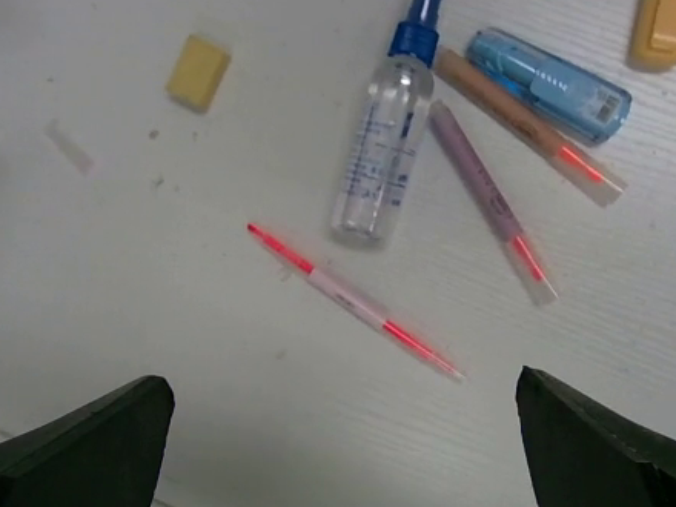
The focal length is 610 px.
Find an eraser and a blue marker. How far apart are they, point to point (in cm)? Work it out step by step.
Eraser: at (202, 63), depth ≈ 31.9 cm
Blue marker: at (556, 88), depth ≈ 29.4 cm
Gap across the image ≈ 18.1 cm
Depth gap = 31.9 − 29.4 = 2.5 cm
Total distance = √(gap across the image² + depth gap²) = √(18.1² + 2.5²) = 18.3 cm
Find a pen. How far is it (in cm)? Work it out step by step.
Position in the image: (369, 311)
Edge pixels: (249, 231), (460, 372)
Size in the image = √((460 − 249)² + (372 − 231)²) = 254 px
True size ≈ 14.0 cm
Distance from the camera = focal length × true size ÷ size in the image = 610 × 14.0 ÷ 254 = 33.6 cm
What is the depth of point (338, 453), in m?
0.35
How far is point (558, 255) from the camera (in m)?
0.32
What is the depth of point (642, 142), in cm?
30.4
